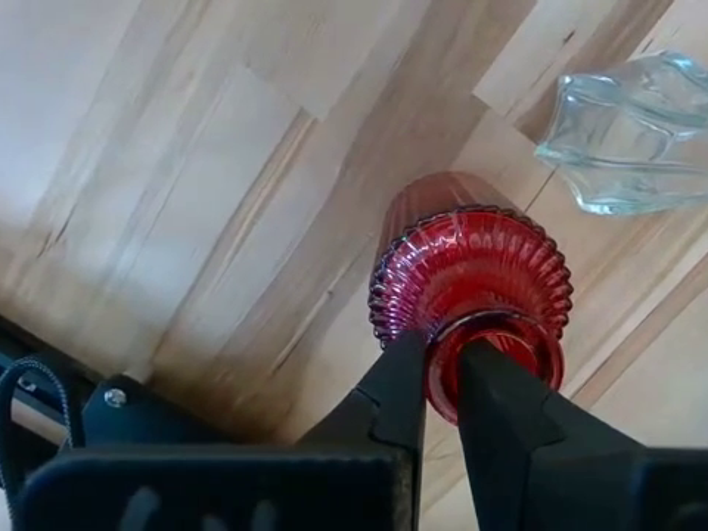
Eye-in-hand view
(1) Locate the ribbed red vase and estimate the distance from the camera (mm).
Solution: (472,288), 111 mm
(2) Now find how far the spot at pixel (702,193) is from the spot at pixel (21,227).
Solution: Around 314 mm
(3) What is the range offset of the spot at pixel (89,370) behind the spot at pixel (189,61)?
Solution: Around 49 mm
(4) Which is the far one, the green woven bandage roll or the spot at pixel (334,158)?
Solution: Green woven bandage roll not found
